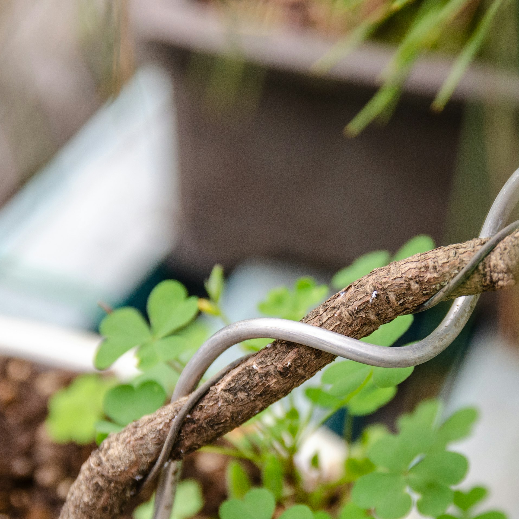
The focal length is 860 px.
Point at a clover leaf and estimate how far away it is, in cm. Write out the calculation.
Pixel: (415, 464)
Edge pixels: (375, 514), (467, 408)
Size in the image = sqrt((467 - 375)**2 + (514 - 408)**2) = 140 px
True size ~ 2.5 cm
Distance = focal length * true size / size in the image = 860 * 2.5 / 140 = 15.4 cm
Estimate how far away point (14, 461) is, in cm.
21.6
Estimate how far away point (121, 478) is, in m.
0.14
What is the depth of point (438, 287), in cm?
11.7
